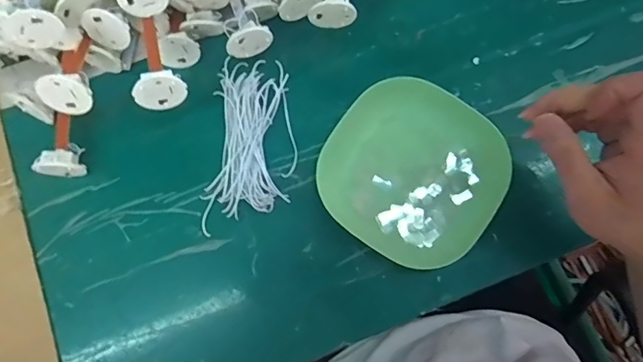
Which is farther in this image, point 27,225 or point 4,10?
point 27,225

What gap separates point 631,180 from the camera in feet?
0.950

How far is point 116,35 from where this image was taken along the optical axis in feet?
1.268

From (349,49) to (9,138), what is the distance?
1.025ft

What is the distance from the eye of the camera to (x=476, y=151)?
15.55 inches

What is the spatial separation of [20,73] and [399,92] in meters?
0.343

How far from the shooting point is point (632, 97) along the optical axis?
272 millimetres

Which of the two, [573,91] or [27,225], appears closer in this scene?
[573,91]

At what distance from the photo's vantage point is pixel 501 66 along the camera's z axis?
43.4 cm

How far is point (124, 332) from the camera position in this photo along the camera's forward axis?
385 mm

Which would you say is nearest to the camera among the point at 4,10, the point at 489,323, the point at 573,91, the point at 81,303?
the point at 573,91

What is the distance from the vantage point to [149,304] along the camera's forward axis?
0.390 m

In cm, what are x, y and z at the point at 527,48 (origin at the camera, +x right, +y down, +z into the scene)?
(19.2, -12.3, 43.8)

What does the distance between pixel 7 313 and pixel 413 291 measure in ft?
1.091

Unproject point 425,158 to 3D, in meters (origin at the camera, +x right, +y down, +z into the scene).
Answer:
(0.089, -0.020, 0.404)

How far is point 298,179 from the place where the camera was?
411mm

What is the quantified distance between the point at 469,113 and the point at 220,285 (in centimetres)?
25.3

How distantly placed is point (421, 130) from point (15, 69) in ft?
1.217

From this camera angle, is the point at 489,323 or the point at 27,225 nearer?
the point at 27,225

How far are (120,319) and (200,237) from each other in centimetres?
9.2

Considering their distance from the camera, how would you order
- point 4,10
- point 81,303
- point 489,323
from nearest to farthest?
point 4,10 < point 81,303 < point 489,323

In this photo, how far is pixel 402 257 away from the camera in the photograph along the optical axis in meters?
0.384

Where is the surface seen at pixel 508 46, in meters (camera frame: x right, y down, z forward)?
(0.174, -0.124, 0.437)
